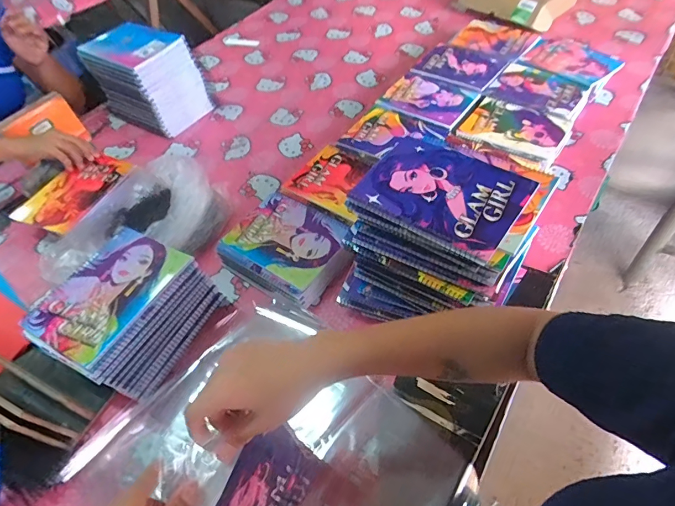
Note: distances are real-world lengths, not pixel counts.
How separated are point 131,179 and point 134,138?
0.842 feet

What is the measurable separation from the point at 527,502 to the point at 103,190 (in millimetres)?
1433

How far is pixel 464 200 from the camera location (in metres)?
0.514

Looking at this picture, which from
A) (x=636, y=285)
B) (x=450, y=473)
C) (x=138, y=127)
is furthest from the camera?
(x=636, y=285)

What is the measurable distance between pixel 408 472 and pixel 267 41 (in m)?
1.322

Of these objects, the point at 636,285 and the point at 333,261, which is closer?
the point at 333,261

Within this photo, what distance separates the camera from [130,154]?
1.082 metres

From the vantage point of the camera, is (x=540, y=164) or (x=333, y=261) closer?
(x=333, y=261)

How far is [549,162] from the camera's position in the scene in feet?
2.703

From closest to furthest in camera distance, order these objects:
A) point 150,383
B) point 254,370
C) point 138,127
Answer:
1. point 254,370
2. point 150,383
3. point 138,127

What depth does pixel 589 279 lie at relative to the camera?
1.716 m

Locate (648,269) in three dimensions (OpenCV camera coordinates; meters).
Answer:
(1.388, 0.072, 1.755)

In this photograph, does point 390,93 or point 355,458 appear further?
point 390,93

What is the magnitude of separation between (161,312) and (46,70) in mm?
851

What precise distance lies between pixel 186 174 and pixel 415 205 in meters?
0.502

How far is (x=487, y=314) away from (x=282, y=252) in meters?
0.424

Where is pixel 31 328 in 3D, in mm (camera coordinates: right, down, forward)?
(-424, 105, 628)

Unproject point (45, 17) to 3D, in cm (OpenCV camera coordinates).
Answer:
(-145.1, -118.0, 224.1)

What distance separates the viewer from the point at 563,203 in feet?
2.599

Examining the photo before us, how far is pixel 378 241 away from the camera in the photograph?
562 millimetres

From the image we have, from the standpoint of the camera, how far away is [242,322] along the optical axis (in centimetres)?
71.7

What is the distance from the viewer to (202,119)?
1.125 meters

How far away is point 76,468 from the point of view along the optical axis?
607 mm
